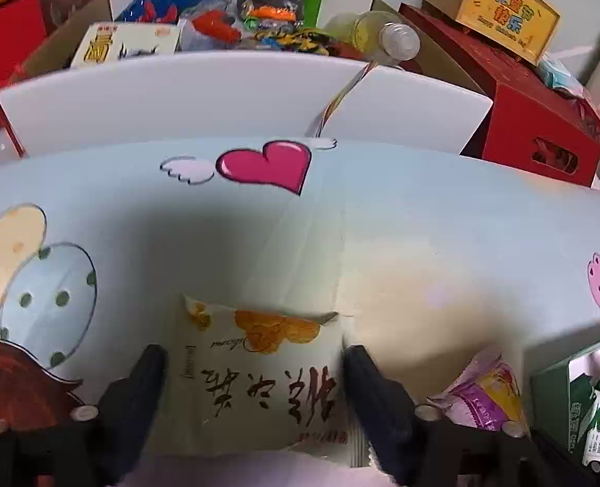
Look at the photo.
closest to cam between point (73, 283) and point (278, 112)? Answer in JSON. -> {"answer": "point (73, 283)"}
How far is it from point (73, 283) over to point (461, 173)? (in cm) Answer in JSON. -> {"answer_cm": 26.1}
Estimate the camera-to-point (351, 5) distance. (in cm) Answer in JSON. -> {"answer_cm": 39.7}
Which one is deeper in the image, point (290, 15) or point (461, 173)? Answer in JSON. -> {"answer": "point (290, 15)"}
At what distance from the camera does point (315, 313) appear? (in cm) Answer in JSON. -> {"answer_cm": 13.8}
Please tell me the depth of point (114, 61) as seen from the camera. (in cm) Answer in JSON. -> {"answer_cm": 22.9}
